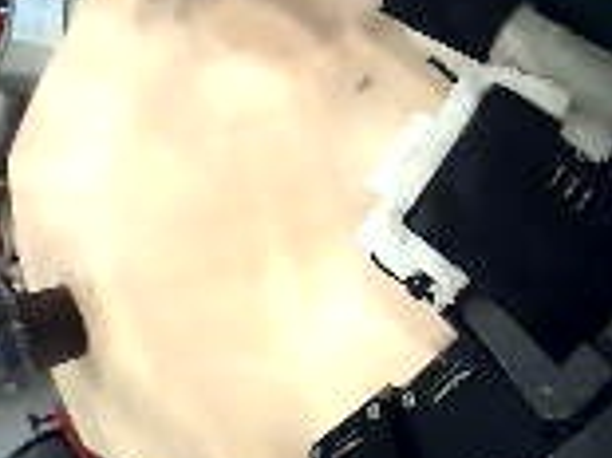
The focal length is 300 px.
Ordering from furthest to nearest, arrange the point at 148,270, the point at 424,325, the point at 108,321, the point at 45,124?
1. the point at 45,124
2. the point at 108,321
3. the point at 148,270
4. the point at 424,325

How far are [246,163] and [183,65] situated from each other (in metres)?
0.110

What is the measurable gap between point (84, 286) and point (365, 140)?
0.394 metres

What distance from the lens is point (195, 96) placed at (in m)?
0.209

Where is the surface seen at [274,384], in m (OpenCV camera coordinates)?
(-0.022, 0.116, 0.206)

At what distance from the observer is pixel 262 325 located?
20.4 centimetres

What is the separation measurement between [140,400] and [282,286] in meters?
0.285

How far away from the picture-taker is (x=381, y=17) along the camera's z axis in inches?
5.62

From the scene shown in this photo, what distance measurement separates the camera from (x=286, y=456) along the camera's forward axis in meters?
0.211

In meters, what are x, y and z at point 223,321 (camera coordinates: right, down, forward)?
(-0.063, 0.072, 0.221)

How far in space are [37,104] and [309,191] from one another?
0.577m

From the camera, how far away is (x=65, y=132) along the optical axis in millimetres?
329

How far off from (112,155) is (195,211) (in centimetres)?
14.2

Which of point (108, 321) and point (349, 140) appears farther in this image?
point (108, 321)

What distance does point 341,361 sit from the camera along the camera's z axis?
17.9 centimetres

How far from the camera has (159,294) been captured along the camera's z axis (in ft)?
0.835

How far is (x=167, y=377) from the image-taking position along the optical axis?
0.269 meters

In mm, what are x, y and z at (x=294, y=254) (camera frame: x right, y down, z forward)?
(-7, 16, 185)

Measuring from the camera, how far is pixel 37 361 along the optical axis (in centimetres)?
28.8

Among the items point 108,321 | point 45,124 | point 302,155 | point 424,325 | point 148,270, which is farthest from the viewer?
point 45,124

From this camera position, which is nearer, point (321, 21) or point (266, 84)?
point (321, 21)

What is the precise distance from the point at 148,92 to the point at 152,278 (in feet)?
0.567

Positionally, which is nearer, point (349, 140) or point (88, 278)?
point (349, 140)
